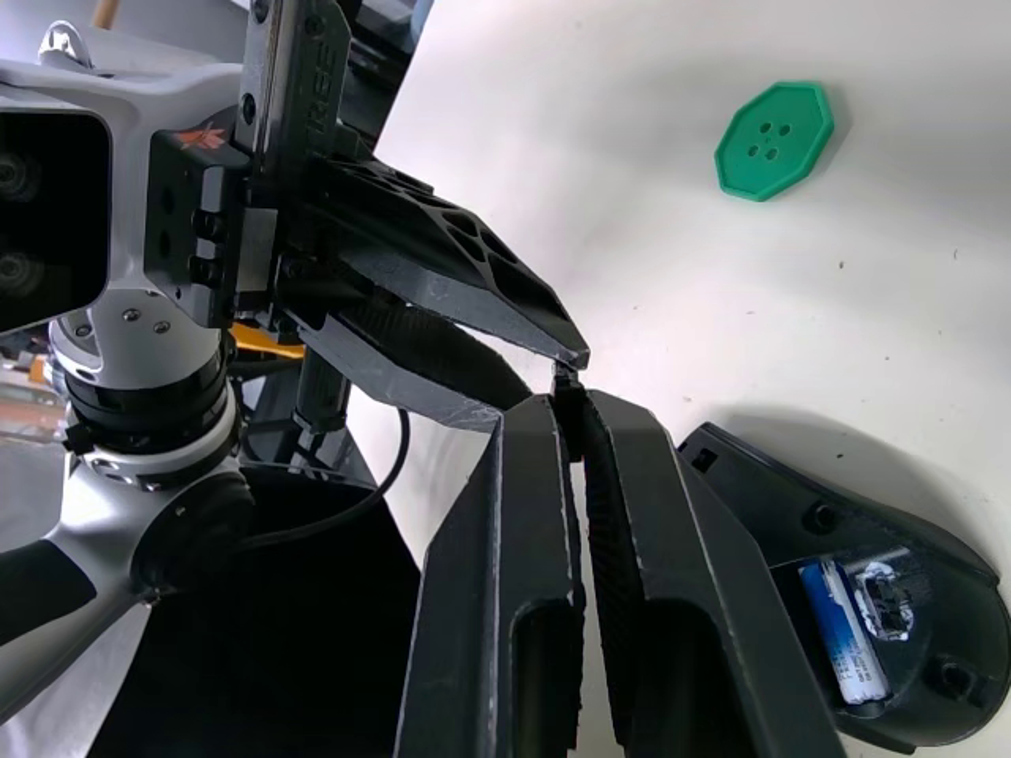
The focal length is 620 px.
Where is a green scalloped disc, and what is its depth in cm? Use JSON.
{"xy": [770, 141], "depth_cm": 23.1}
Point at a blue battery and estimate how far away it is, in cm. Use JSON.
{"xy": [847, 640], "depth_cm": 15.5}
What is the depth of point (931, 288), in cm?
17.9
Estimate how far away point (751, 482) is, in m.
0.180
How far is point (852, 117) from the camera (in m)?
0.215
